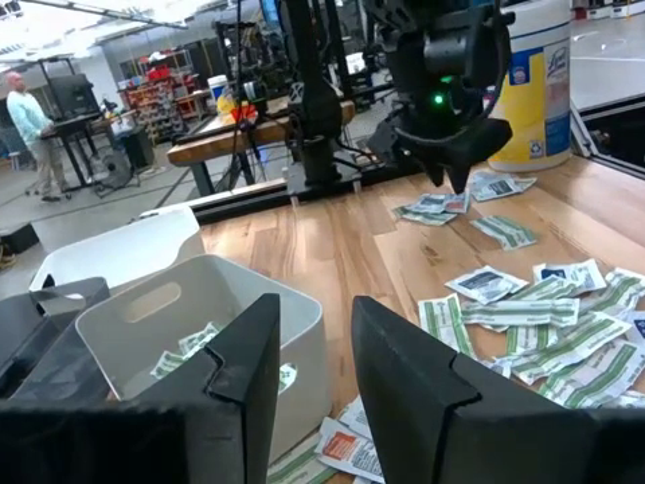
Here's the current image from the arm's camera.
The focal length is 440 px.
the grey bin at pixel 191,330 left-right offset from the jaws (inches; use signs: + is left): +4
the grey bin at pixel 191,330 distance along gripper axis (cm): 27
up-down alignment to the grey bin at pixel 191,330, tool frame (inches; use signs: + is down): +6
